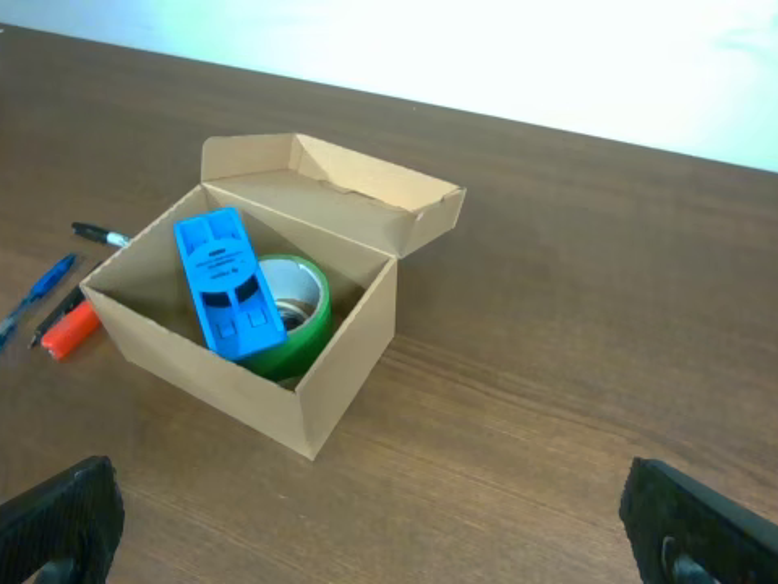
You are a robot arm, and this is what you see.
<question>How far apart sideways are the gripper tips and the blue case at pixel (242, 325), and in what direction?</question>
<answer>Left 9.6 cm.</answer>
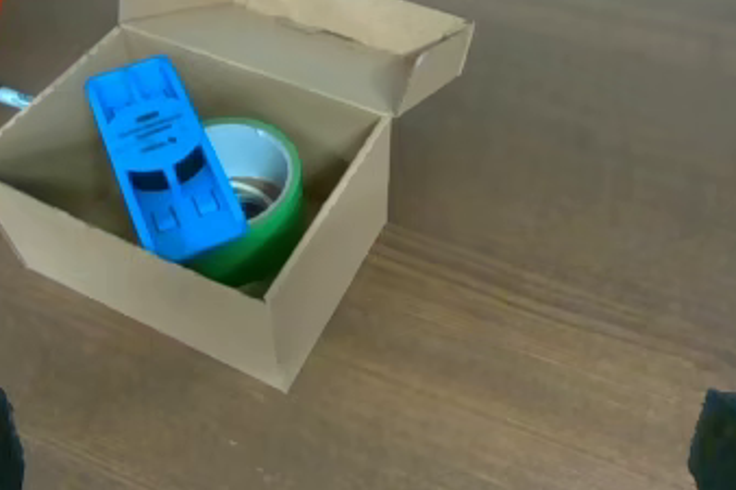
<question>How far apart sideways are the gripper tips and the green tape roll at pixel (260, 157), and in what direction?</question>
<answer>Left 6.4 cm.</answer>
